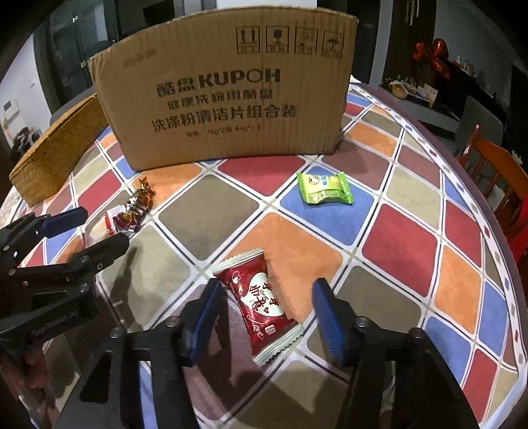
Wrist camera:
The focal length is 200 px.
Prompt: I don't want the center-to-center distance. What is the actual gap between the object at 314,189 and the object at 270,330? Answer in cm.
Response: 5.9

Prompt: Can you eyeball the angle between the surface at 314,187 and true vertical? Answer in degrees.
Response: 74

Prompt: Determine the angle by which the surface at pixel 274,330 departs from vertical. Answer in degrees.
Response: 60

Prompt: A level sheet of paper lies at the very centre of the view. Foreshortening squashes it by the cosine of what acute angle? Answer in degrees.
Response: 38

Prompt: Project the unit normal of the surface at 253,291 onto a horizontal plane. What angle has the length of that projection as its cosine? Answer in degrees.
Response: 87

